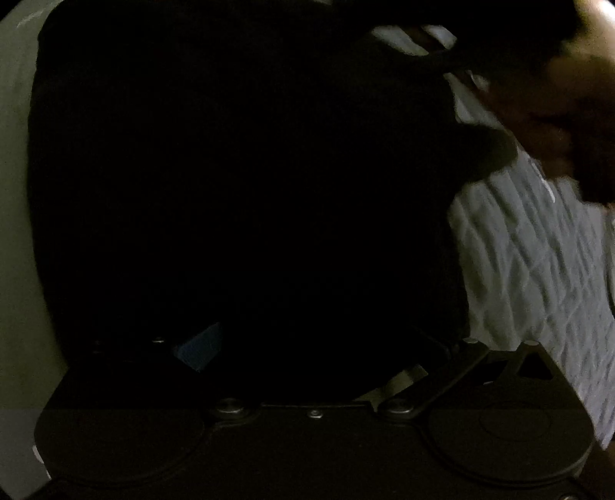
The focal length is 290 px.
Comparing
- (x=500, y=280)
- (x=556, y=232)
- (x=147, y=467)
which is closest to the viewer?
(x=147, y=467)

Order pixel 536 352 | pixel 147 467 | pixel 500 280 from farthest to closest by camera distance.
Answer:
1. pixel 500 280
2. pixel 536 352
3. pixel 147 467

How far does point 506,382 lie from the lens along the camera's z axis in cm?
5.8

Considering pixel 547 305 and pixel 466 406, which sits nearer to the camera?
pixel 466 406

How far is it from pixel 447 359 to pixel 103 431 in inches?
4.16

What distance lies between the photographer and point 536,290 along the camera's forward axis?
22.2 cm

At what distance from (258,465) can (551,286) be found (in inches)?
13.26

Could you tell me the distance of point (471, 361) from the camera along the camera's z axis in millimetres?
75

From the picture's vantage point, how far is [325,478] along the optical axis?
38mm

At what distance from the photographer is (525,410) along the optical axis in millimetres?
45

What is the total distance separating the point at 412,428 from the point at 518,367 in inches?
1.73

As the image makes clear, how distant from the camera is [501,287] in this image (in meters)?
0.208

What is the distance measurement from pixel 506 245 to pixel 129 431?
0.944 ft

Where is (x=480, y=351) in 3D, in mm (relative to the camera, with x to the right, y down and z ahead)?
(58, 34, 81)

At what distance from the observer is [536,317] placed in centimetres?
21.2

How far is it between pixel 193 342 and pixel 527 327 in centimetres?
27.4

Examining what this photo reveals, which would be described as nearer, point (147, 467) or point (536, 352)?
point (147, 467)

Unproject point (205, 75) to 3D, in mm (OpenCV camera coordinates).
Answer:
(-75, -124, 160)

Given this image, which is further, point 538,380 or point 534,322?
point 534,322

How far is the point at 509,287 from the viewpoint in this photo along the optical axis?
211mm

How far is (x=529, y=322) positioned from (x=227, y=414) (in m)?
0.277

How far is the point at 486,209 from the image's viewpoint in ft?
0.726

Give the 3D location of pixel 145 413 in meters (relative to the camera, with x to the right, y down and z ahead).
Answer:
(-0.038, 0.036, 0.048)
